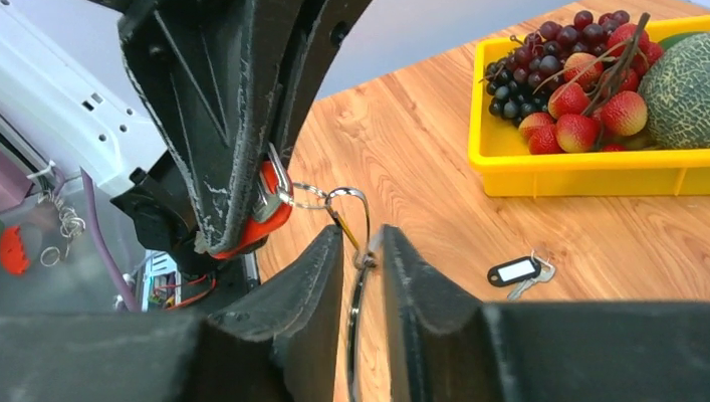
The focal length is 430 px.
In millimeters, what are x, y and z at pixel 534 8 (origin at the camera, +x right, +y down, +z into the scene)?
(320, -341, 739)

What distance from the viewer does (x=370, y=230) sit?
46.8 centimetres

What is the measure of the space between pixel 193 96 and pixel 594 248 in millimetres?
371

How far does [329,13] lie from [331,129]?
1.609 ft

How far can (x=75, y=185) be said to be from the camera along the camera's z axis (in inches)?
26.37

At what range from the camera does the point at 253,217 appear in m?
0.140

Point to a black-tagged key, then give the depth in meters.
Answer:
(515, 271), 0.386 meters

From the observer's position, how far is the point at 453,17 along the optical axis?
70.8 cm

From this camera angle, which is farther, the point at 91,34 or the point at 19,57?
the point at 91,34

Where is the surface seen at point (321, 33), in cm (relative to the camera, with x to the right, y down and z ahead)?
(-1.0, -5.2, 13.3)

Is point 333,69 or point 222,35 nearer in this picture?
point 222,35

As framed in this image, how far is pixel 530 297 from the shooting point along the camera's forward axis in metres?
0.370

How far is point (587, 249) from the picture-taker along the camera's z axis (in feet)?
1.271

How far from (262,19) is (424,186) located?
1.292 ft

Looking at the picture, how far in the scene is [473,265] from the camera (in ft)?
1.332

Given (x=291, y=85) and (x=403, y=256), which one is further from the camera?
(x=291, y=85)

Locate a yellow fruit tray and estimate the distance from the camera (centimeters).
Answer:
(598,171), 39.2 centimeters

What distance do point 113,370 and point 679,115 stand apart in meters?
0.452

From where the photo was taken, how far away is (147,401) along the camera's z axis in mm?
31
